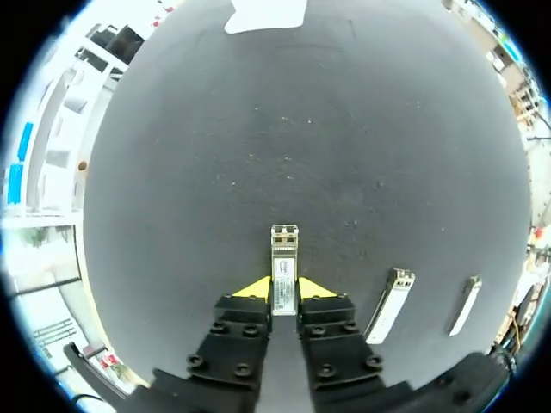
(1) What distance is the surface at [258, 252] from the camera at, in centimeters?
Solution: About 11.0 centimeters from the camera.
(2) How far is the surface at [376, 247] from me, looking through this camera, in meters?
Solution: The camera is 0.100 meters from the surface at [376, 247].
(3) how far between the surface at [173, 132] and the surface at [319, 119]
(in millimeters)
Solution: The distance is about 116 millimeters.
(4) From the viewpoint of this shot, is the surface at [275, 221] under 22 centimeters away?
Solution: Yes
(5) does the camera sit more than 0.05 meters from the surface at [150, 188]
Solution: Yes
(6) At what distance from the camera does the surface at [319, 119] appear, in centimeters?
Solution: Around 10.5 centimeters.
